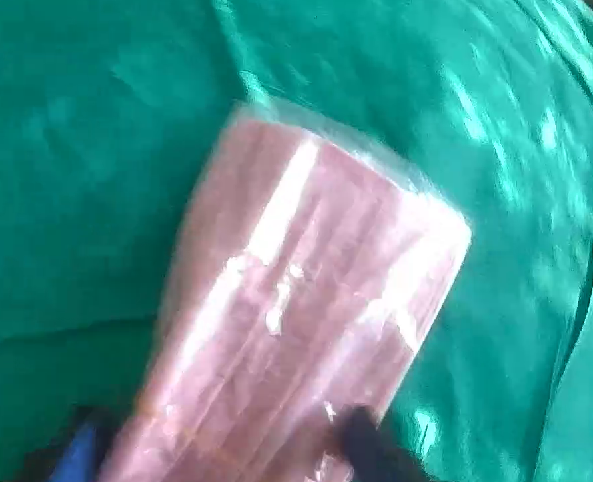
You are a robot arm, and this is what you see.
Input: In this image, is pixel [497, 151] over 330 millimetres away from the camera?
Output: no
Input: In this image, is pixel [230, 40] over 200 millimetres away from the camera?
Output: no
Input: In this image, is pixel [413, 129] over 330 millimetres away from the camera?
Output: no
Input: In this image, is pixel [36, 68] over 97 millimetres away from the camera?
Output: yes
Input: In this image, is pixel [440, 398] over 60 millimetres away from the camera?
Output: yes
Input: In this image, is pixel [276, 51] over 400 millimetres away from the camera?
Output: no
